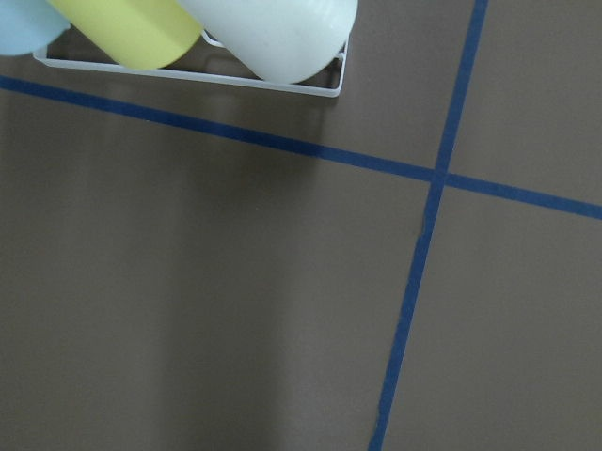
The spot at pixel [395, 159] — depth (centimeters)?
32.6cm
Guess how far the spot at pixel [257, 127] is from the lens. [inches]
12.9in
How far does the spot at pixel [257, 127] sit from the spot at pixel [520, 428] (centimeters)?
30.2cm
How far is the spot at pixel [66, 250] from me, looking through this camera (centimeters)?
33.4cm
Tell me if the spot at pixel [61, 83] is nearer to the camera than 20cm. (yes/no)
no
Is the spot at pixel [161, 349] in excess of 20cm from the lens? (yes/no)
yes
